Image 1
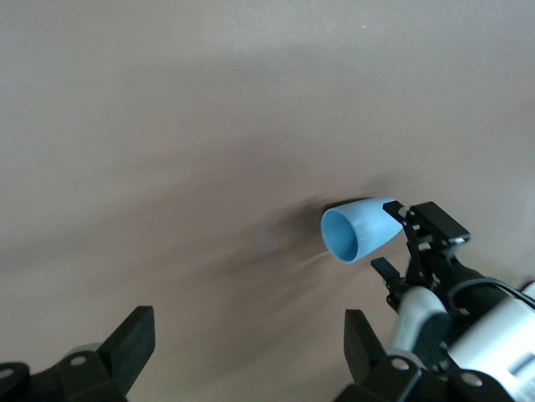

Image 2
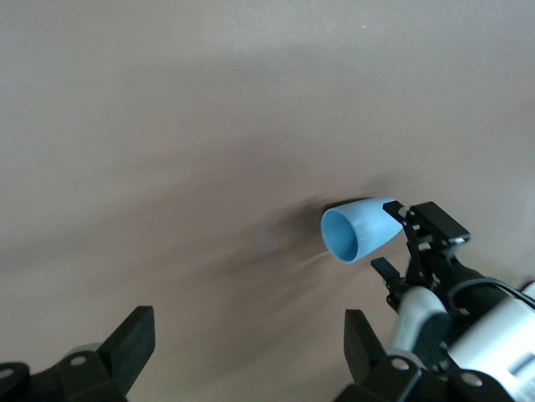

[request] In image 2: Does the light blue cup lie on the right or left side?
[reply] right
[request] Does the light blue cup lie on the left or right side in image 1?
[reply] right
